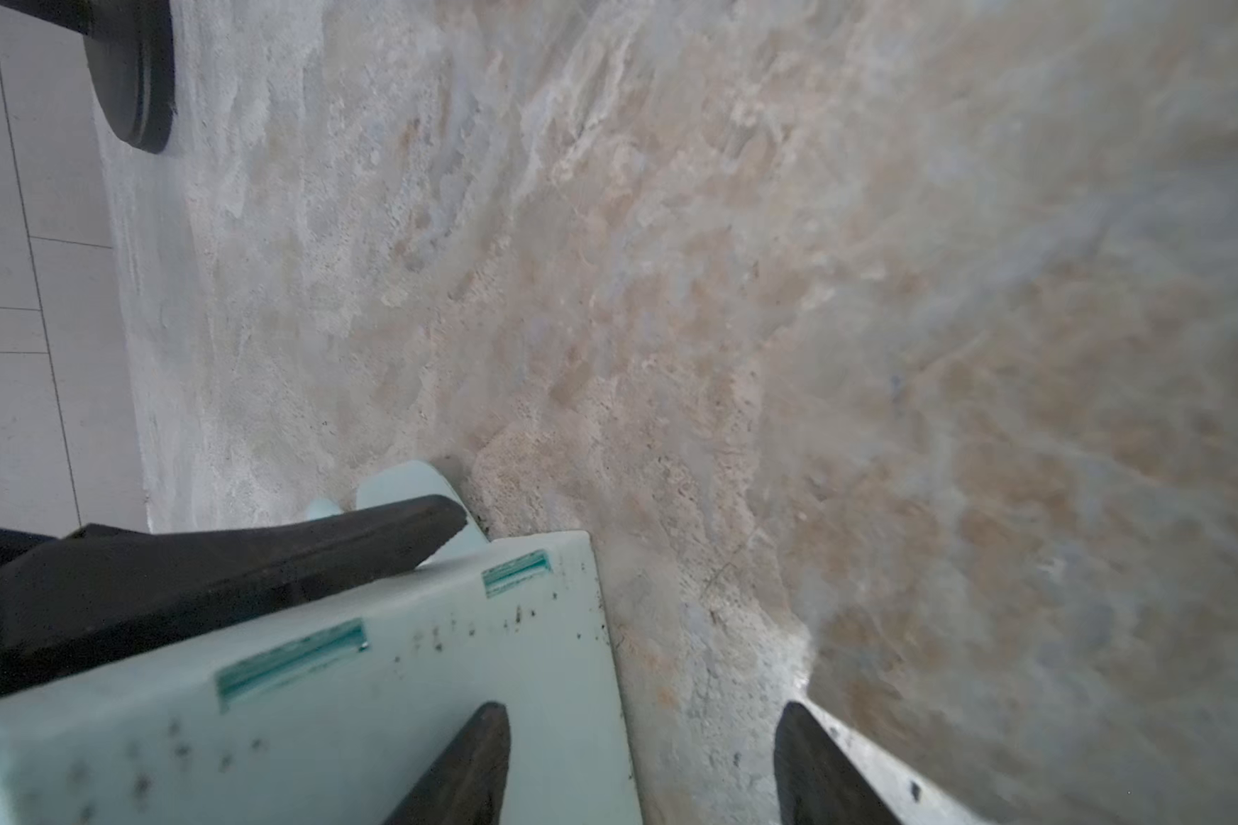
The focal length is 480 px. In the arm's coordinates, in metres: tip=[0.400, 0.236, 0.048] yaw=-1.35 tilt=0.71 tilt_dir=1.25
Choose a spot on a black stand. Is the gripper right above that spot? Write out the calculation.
Black stand: at (124, 28)
Going straight down, the gripper lands at: (698, 662)
Error right in the picture ~ -0.341 m
Error up in the picture ~ 0.250 m
Picture right, in the arm's axes = (cos(yaw), sin(yaw)) = (cos(-1.35), sin(-1.35)) = (0.219, -0.976)
Picture up, in the arm's axes = (-sin(yaw), cos(yaw)) = (0.976, 0.219)
Move = error right * picture right + error up * picture up = -0.341 * (0.219, -0.976) + 0.250 * (0.976, 0.219) = (0.169, 0.388) m
Goal = tip + move = (0.400, 0.236) + (0.169, 0.388) = (0.569, 0.624) m
Distance to move = sqrt(0.169**2 + 0.388**2) = 0.423 m
Lined up (within 0.02 m)? 0.423 >= 0.02, so no
